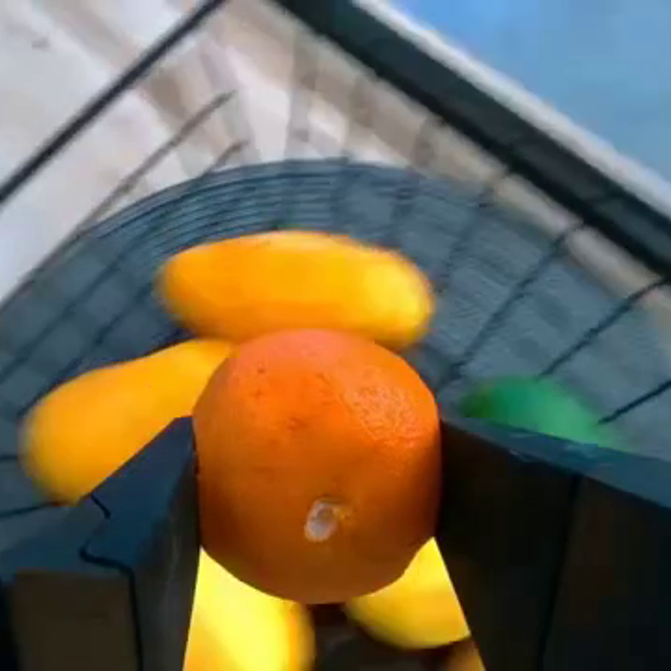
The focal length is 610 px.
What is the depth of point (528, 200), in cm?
30.8
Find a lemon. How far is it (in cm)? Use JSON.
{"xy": [409, 614], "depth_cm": 19.8}
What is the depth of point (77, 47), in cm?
37.4
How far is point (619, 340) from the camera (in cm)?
28.0
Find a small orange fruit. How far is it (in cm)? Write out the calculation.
Location: (317, 412)
Endpoints: (315, 330), (315, 602)
Size in the image = 602 - 330 = 272 px
Actual size: about 4.2 cm
Depth = focal length * actual size / size in the image = 610 * 4.2 / 272 = 9.4 cm
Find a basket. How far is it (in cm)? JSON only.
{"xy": [392, 159], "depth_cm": 32.4}
